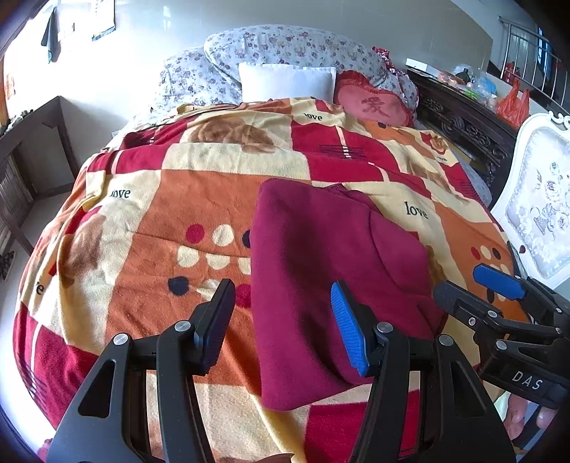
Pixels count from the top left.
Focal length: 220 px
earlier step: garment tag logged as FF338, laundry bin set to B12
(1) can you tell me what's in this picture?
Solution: a dark red piece of fabric lies on a bed covered with a patchwork-style patterned blanket, with black gripper fingers in the foreground and pillows at the far end.
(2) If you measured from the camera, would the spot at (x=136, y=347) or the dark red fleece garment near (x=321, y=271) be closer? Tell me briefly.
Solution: I'd say the spot at (x=136, y=347).
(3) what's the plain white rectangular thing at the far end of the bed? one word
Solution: pillow
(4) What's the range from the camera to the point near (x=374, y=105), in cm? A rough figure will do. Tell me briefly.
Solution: Close to 79 centimetres.
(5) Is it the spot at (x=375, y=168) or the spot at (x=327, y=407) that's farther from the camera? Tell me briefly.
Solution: The farther one is the spot at (x=375, y=168).
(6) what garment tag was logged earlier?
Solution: the garment tag was logged as FF338.
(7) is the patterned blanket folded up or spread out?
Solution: spread out over the bed
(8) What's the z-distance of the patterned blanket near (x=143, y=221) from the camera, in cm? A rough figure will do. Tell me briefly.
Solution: Its depth is about 28 centimetres.
